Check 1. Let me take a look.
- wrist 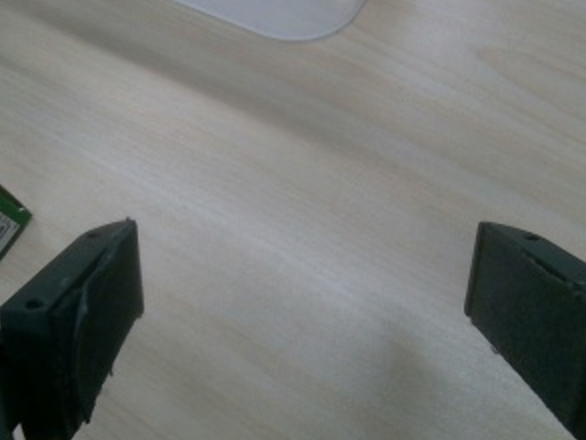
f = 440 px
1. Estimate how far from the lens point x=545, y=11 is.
18.7 centimetres
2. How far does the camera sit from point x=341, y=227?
14.4 centimetres
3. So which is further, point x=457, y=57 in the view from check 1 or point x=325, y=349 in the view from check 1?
point x=457, y=57 in the view from check 1
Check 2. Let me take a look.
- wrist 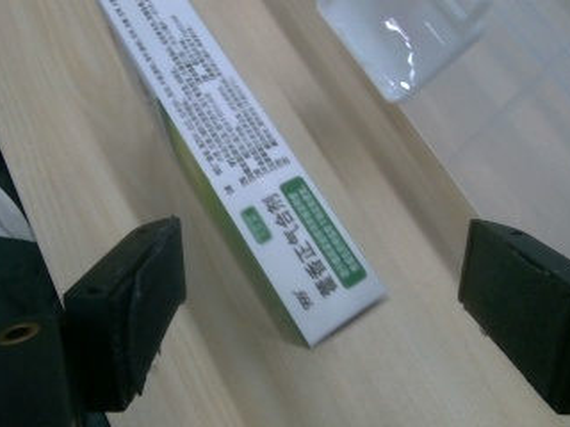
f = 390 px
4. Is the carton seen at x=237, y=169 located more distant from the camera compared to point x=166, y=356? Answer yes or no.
no
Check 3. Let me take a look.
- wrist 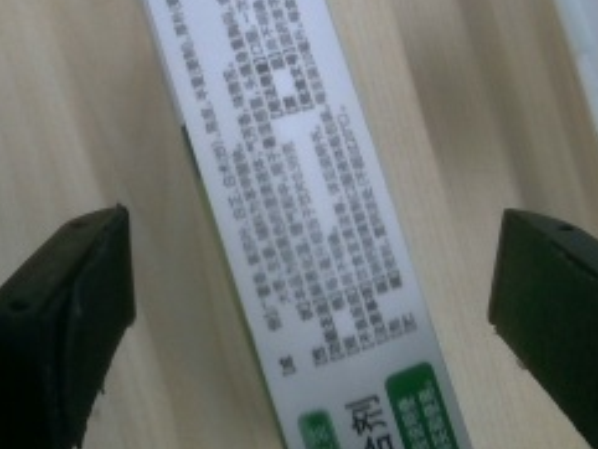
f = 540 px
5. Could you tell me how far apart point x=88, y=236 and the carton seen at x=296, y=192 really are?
3.5 centimetres
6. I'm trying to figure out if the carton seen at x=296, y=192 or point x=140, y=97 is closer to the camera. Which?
the carton seen at x=296, y=192
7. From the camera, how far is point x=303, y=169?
7.9 centimetres
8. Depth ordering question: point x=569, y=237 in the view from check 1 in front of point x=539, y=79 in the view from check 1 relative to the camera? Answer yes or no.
yes
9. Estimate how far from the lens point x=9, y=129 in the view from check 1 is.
14.7 centimetres
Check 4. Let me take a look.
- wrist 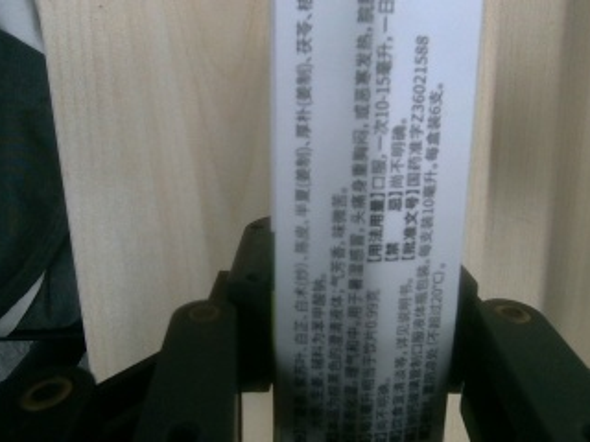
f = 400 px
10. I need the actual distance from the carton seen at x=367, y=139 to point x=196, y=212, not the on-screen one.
10.3 centimetres
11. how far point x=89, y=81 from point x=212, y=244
7.1 centimetres
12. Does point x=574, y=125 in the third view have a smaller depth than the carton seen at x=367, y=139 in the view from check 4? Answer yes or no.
no
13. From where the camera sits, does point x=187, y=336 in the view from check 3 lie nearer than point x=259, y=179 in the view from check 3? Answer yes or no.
no
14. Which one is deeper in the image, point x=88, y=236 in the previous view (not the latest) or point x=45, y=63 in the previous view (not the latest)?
point x=45, y=63 in the previous view (not the latest)
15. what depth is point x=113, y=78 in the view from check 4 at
13.8 centimetres
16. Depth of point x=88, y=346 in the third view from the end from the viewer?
6.6 centimetres
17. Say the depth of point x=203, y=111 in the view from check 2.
11.9 centimetres
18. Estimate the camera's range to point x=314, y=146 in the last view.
5.9 centimetres
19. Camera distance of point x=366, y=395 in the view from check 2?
18.6 centimetres
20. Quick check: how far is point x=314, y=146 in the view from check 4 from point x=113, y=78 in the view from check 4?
10.9 centimetres
